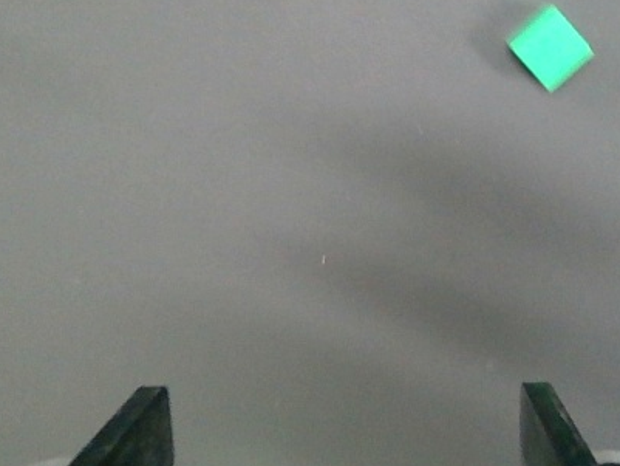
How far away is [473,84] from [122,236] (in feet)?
0.965

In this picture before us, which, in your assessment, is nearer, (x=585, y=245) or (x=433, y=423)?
(x=585, y=245)

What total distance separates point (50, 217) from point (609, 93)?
0.431 meters

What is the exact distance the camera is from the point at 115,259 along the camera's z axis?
50.2 cm

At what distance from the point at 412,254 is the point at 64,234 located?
0.905 ft

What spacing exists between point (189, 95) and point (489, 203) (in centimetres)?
23.2

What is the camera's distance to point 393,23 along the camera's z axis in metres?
0.399

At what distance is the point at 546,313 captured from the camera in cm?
45.0

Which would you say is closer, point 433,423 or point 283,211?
point 283,211

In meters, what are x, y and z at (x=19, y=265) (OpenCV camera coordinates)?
(-0.234, 0.025, 0.520)

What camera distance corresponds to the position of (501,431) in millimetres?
495

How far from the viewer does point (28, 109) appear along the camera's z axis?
46.8 centimetres

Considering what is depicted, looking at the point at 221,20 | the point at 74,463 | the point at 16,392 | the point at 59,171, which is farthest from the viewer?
the point at 16,392

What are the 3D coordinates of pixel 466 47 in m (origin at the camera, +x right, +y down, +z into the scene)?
(0.106, -0.127, 0.393)

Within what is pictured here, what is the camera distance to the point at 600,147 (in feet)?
1.301

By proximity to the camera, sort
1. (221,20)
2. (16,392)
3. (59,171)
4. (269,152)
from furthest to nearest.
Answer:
(16,392), (59,171), (269,152), (221,20)

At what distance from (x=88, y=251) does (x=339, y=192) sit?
21.0 cm

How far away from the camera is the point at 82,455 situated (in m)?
0.128

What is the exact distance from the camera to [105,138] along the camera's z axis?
0.465 m

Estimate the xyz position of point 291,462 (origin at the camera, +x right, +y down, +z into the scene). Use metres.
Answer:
(-0.015, 0.201, 0.545)

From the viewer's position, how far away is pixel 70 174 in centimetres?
48.2

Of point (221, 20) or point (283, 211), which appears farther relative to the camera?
point (283, 211)

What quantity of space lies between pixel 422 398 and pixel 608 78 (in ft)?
0.951
